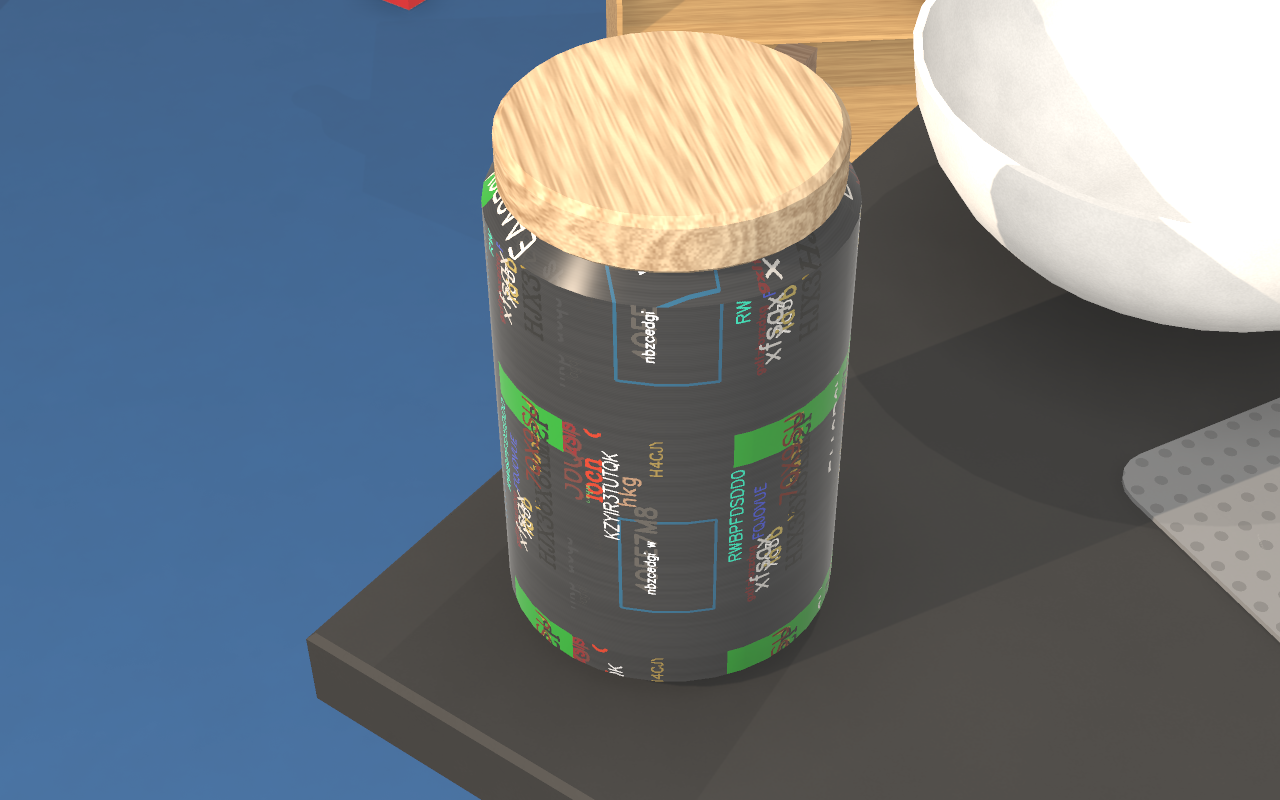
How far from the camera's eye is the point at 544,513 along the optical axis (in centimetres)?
45.9

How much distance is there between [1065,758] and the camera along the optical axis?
1.537ft

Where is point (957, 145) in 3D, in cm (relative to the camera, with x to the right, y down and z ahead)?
(9.6, -7.7, 56.3)

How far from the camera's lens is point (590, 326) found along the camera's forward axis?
1.343ft

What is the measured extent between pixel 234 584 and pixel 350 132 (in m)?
0.73

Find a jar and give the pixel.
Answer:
(671, 346)

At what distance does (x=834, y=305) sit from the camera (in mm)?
426

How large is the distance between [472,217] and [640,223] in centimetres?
168.7

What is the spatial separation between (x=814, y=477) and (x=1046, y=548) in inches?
3.96

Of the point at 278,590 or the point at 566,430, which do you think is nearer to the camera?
the point at 566,430

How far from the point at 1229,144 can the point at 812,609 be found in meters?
0.28

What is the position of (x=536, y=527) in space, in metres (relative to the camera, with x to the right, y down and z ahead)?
(-0.026, 0.032, 0.467)

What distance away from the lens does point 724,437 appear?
427 mm

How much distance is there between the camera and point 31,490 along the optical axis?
1736 millimetres

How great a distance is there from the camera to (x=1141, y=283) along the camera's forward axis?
54.2cm

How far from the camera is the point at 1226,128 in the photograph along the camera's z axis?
0.67 m

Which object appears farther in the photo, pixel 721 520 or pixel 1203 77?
pixel 1203 77

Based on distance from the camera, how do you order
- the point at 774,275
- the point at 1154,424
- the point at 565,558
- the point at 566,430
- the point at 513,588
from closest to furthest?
the point at 774,275
the point at 566,430
the point at 565,558
the point at 513,588
the point at 1154,424
